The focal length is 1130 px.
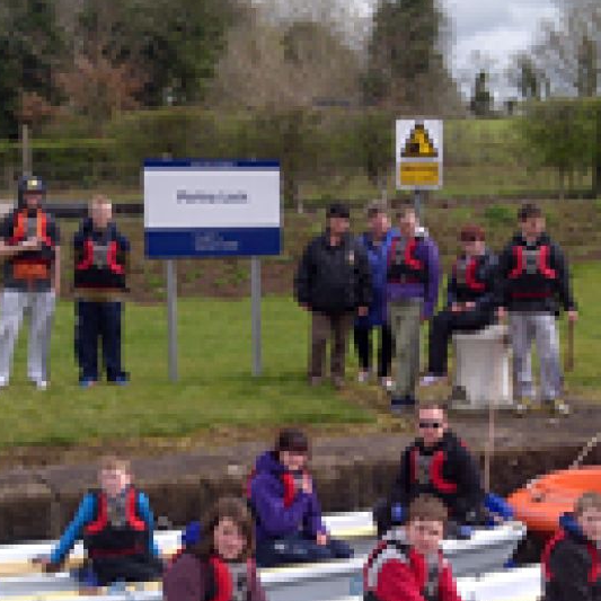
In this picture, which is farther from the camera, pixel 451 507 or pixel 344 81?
pixel 344 81

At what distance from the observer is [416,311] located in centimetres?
1104

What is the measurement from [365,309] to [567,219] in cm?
1468

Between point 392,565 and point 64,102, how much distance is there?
1202 inches

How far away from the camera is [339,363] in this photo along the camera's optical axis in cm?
1159

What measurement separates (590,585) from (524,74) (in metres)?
35.4

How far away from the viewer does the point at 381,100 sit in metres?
28.1

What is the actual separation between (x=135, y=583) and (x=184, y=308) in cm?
1211

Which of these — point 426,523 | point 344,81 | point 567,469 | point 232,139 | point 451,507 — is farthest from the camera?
point 344,81

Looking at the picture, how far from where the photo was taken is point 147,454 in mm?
9554

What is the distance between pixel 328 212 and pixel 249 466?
10.2 feet

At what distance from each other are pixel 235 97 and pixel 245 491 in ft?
69.0

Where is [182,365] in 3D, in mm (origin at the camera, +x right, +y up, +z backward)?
(-1390, -768, -13255)

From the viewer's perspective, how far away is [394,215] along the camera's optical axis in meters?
22.9

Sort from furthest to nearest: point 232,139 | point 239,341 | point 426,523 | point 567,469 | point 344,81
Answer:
point 344,81, point 232,139, point 239,341, point 567,469, point 426,523

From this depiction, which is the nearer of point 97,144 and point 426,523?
point 426,523

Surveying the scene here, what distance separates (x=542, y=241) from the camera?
34.9ft

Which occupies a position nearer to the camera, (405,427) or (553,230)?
(405,427)

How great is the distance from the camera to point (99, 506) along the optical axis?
718 cm

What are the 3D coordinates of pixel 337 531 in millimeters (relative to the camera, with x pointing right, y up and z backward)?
(282, -1754, -8553)

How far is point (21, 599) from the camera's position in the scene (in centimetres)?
696

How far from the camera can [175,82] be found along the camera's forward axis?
3620 cm

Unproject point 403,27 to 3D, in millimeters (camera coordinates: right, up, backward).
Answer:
(2930, 7792, -32318)
